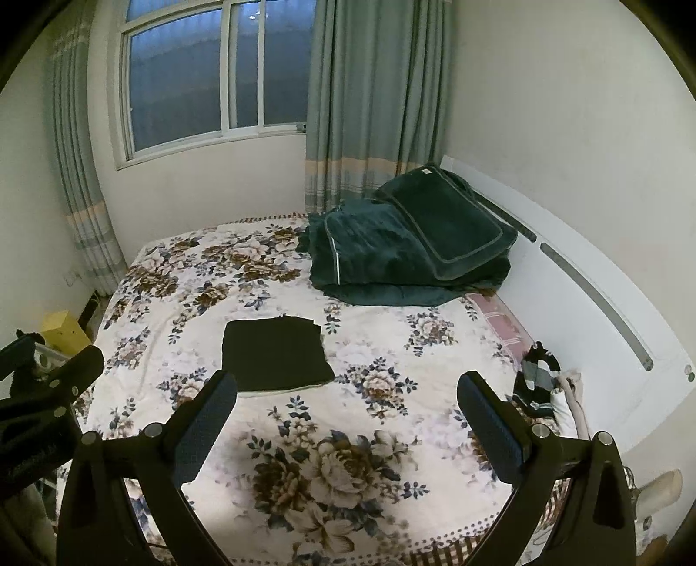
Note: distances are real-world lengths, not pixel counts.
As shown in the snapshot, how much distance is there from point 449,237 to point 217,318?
0.91 m

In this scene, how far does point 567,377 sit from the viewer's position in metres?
0.66

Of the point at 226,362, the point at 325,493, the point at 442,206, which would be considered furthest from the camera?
the point at 442,206

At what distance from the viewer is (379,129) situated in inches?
54.48

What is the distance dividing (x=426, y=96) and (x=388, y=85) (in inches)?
9.46

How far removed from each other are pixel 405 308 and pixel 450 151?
1.11 meters

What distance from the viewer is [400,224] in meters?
1.05

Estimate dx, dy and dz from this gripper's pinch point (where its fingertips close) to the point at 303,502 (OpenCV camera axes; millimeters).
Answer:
(-98, 431, 348)

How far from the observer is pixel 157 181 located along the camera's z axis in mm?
1289

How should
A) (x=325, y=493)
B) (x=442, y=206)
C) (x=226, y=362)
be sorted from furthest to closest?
(x=442, y=206) > (x=226, y=362) > (x=325, y=493)

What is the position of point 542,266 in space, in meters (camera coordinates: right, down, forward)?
(0.794, -0.119, 0.879)

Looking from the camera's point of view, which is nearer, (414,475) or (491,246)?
(414,475)

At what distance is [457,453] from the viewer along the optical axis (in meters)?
0.58

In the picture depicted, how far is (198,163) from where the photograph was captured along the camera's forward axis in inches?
51.69

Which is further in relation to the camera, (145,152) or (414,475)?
(145,152)

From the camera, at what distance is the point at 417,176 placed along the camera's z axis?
3.939 feet

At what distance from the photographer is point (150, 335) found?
78.1 centimetres

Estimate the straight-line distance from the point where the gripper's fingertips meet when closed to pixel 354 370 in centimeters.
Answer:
67.4

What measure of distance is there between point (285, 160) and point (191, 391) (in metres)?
1.36

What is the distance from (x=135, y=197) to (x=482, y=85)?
2.20m

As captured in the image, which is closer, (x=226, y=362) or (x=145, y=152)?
(x=226, y=362)

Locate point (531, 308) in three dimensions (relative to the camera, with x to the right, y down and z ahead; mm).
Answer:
(778, 53, 945)

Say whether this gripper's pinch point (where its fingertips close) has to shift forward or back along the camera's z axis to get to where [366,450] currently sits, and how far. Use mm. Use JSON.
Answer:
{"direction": "forward", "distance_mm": 465}

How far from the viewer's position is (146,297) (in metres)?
0.92

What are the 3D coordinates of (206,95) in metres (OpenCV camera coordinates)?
(-0.859, -1.233, 1.147)

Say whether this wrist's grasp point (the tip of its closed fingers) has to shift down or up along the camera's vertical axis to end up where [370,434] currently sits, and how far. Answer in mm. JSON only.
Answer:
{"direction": "down", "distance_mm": 318}

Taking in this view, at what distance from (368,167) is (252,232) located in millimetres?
808
